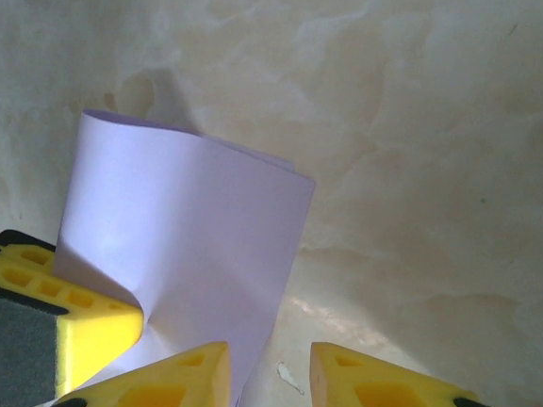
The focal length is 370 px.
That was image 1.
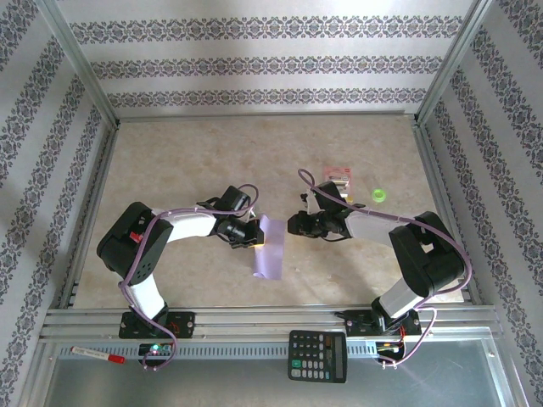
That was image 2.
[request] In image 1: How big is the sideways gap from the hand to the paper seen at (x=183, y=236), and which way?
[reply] Close to 0.033 m to the left.
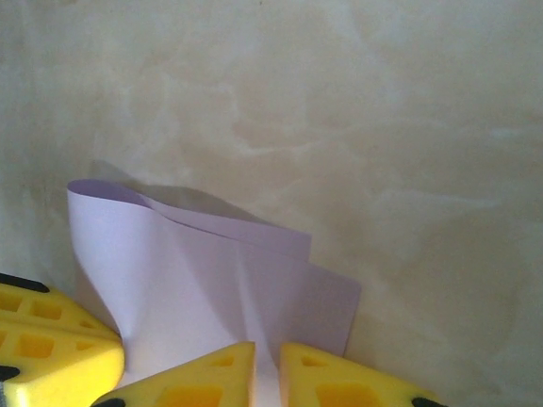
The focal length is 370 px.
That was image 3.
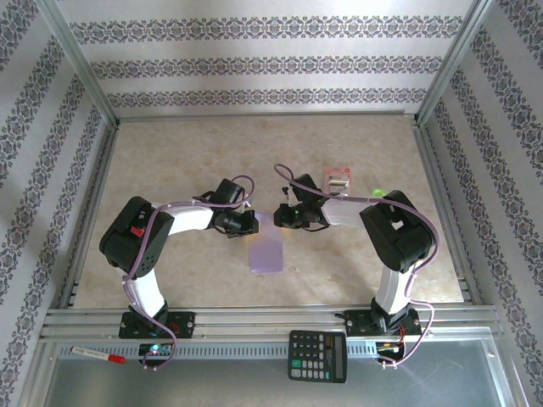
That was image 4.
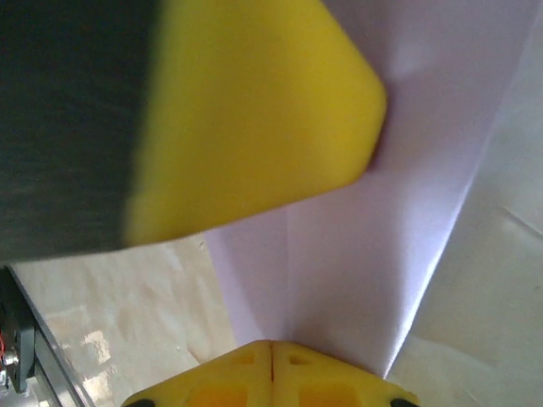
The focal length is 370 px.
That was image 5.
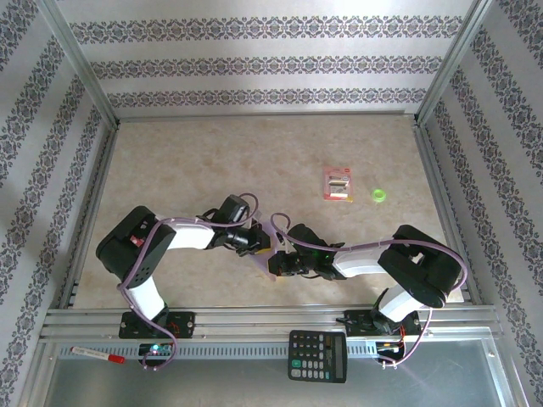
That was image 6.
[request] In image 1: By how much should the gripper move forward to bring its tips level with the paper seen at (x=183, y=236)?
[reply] About 0.057 m, forward only.
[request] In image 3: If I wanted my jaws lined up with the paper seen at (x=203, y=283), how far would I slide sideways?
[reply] That's 0.019 m to the left.
